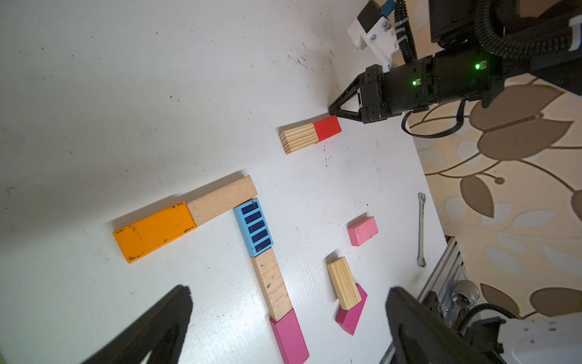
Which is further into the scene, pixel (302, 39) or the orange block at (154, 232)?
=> pixel (302, 39)
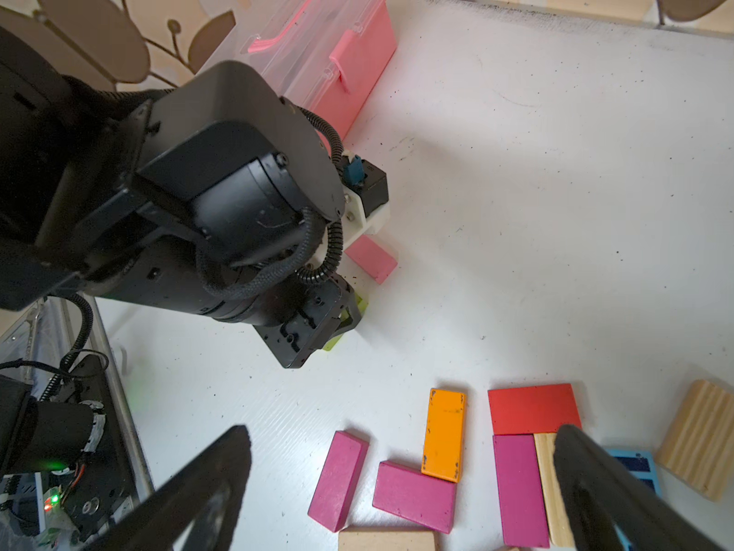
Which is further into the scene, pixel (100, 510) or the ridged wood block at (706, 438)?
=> pixel (100, 510)
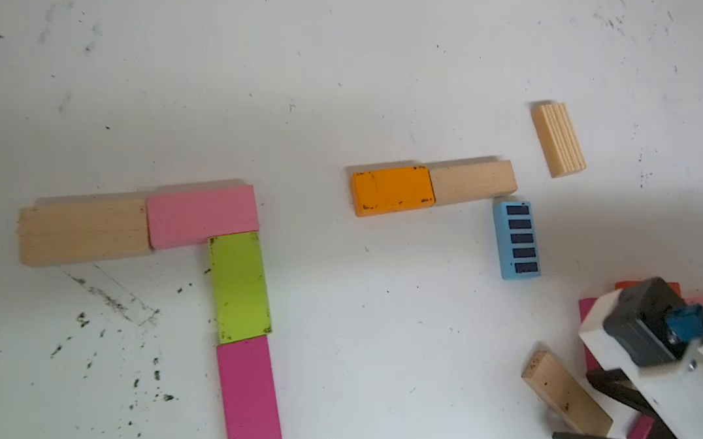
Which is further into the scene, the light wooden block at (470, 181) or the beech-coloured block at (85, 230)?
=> light wooden block
